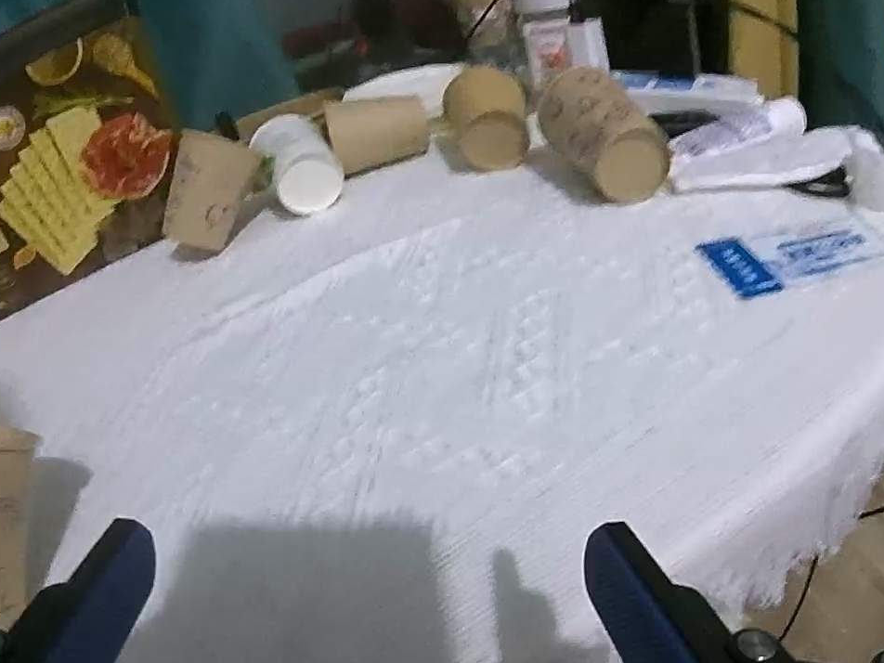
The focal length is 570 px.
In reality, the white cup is 5.3 cm wide.
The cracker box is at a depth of 44.3 cm.
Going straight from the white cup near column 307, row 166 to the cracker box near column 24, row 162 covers 27.7 cm.
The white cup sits 43.1 cm from the camera.
